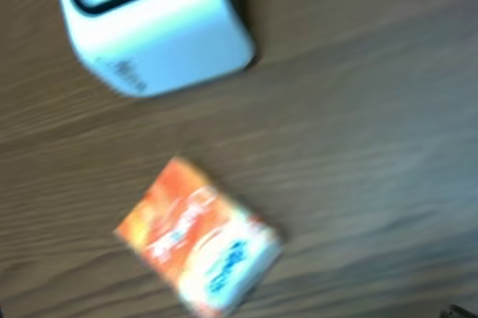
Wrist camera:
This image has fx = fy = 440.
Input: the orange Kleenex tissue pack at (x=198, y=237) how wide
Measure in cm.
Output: approximately 5.0 cm
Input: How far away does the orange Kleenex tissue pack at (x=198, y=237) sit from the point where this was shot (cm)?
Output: approximately 21.5 cm
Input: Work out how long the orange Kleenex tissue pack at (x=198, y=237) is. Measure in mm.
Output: approximately 72 mm
